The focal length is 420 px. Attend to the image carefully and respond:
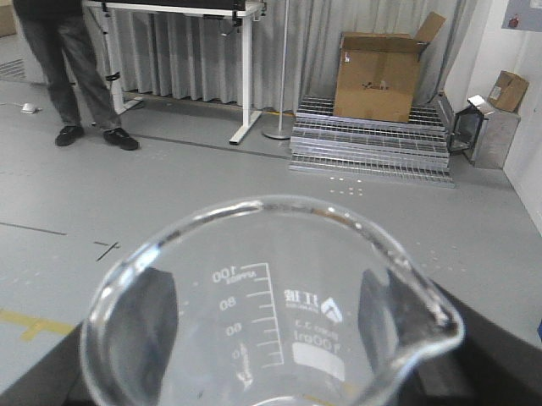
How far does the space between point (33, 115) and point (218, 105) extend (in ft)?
4.65

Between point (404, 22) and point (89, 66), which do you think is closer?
point (89, 66)

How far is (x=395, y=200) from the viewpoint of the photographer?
90.57 inches

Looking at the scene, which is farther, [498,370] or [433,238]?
[433,238]

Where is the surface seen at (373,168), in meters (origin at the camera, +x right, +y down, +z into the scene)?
(0.647, -0.126, 2.613)

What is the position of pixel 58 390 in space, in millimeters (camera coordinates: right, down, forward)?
(-38, 37, 76)

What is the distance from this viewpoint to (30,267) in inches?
67.41

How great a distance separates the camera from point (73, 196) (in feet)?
7.23

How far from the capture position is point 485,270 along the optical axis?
1.82 m

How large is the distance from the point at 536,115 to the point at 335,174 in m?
1.15

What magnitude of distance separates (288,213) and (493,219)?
2.36 metres

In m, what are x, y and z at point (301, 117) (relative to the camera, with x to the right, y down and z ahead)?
(0.211, -0.494, 2.872)

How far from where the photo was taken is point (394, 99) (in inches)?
106.38

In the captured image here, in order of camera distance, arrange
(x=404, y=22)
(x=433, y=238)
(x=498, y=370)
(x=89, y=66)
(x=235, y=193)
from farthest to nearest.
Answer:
(x=404, y=22) > (x=89, y=66) > (x=235, y=193) > (x=433, y=238) > (x=498, y=370)

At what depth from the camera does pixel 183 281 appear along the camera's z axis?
0.11 meters

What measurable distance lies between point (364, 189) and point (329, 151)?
0.40 m

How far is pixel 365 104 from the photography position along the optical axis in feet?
9.01

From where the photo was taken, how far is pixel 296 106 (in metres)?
3.39

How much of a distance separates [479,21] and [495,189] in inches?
48.51

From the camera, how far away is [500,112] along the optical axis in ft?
8.41

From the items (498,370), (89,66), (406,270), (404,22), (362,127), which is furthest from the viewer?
(404,22)

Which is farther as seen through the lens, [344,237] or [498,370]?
[344,237]

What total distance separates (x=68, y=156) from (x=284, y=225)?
282.0 centimetres
